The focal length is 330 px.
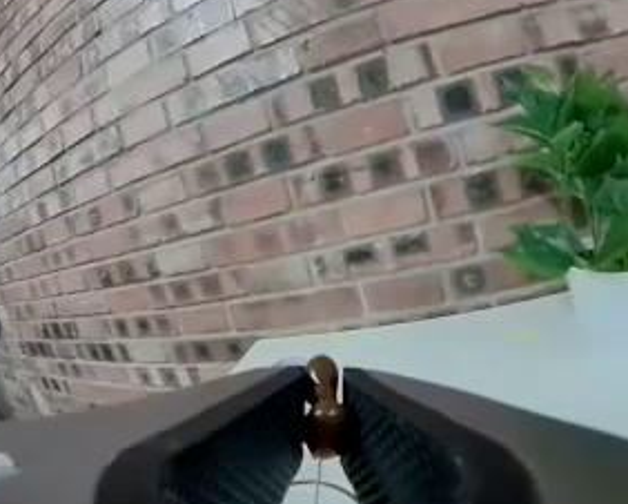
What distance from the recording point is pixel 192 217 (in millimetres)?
544

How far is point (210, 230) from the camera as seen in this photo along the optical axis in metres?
0.543

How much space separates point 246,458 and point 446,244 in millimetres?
413

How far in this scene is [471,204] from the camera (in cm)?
41.0

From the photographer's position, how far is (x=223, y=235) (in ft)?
1.758

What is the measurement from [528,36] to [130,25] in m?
0.637

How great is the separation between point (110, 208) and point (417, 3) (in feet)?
2.080

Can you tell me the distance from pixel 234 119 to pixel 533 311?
0.497 metres

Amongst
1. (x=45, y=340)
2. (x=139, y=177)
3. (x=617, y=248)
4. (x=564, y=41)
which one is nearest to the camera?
(x=617, y=248)

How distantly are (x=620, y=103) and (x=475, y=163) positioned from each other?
7.85 inches

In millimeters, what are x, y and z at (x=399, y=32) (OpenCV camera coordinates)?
(110, -280, 369)

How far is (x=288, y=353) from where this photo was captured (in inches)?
19.76

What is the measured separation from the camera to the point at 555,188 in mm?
371

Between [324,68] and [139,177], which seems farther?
[139,177]

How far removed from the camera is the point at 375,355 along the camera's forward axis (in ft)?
1.417

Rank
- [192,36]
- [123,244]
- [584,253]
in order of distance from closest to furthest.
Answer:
[584,253], [192,36], [123,244]

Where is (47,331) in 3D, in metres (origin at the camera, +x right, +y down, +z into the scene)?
(-0.743, 0.241, 0.816)

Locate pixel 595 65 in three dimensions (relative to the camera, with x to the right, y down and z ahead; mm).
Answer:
(359, -225, 307)

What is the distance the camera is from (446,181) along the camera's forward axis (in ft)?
1.349

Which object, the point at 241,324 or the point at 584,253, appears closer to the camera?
the point at 584,253

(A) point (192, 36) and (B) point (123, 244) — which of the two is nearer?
(A) point (192, 36)

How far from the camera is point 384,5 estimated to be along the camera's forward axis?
1.192 feet

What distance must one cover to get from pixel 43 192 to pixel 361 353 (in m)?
0.774
